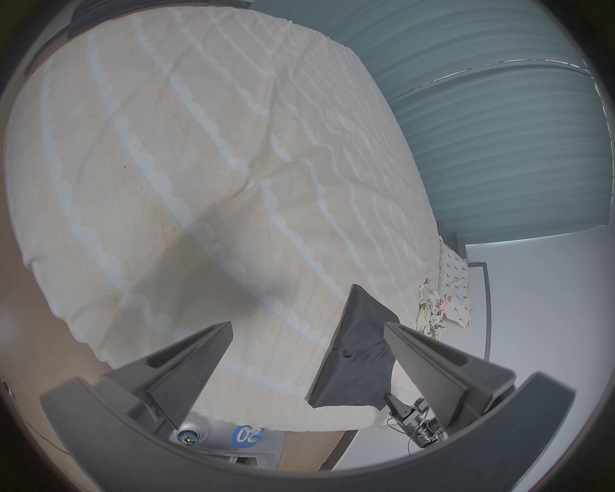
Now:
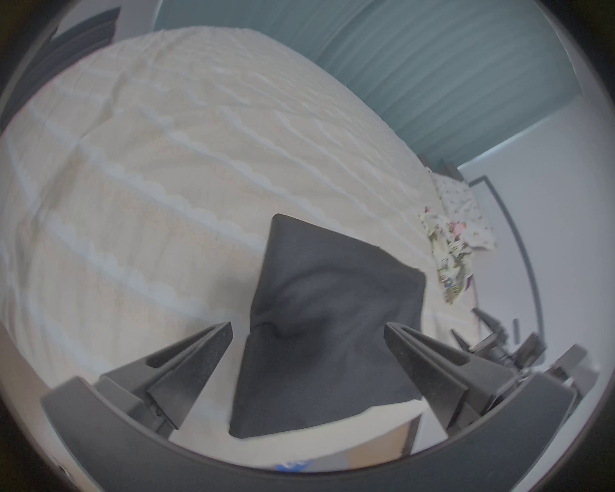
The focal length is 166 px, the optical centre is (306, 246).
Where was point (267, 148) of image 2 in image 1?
[363, 230]
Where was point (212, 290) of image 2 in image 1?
[325, 327]
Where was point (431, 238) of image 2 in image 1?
[421, 306]
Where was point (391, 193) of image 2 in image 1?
[409, 268]
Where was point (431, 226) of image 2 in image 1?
[425, 298]
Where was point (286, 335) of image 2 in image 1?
[351, 357]
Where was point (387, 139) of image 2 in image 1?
[421, 209]
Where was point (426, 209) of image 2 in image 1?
[426, 281]
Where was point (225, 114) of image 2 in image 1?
[347, 189]
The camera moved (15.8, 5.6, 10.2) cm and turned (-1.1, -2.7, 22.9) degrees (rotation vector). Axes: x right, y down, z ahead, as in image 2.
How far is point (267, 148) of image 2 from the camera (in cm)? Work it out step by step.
In image 1: (363, 230)
Lens distortion: too large to triangulate
Depth by eye ≈ 20.9 cm
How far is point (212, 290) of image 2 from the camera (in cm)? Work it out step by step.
In image 1: (325, 327)
Lens distortion: too large to triangulate
Depth by eye ≈ 12.4 cm
